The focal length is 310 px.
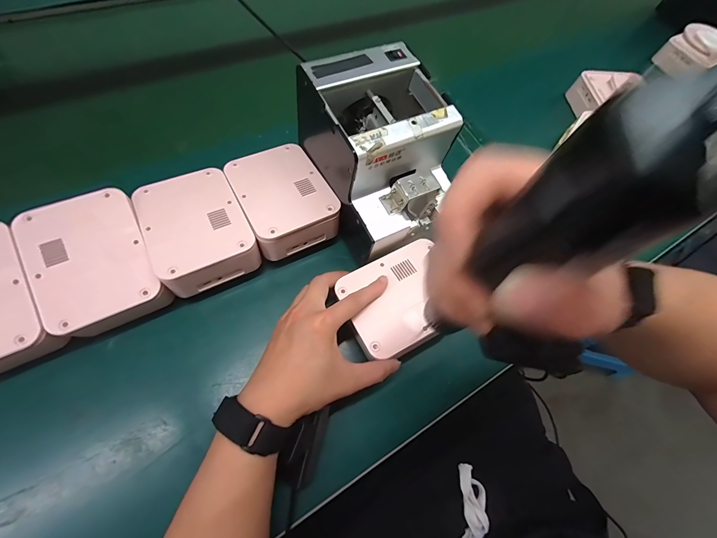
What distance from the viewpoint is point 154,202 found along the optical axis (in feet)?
1.088

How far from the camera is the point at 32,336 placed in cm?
27.2

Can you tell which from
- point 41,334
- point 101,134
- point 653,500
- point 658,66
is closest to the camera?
point 41,334

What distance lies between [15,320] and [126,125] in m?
0.372

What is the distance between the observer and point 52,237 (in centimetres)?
29.7

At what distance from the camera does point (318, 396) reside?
26.3cm

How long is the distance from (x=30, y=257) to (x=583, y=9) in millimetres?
1191

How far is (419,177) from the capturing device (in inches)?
12.88

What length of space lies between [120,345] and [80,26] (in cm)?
74.6

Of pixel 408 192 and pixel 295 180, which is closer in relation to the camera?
pixel 408 192

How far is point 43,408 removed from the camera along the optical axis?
0.981ft

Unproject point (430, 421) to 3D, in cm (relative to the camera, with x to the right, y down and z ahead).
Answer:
(8.4, 17.7, 36.2)

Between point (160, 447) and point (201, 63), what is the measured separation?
585mm

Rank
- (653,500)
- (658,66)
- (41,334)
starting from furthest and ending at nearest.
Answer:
(653,500) → (658,66) → (41,334)

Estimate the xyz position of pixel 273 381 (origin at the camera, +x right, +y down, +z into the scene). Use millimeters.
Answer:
(-71, 94, 260)

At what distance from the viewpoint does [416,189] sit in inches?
12.70

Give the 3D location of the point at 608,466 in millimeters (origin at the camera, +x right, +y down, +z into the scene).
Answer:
(801, 634, 1003)

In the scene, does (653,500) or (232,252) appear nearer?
(232,252)

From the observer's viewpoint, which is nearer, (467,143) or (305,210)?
(305,210)

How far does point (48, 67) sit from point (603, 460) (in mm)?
1800

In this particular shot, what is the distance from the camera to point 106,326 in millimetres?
322

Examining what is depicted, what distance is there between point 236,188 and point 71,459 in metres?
0.295

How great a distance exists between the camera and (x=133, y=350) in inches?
13.20
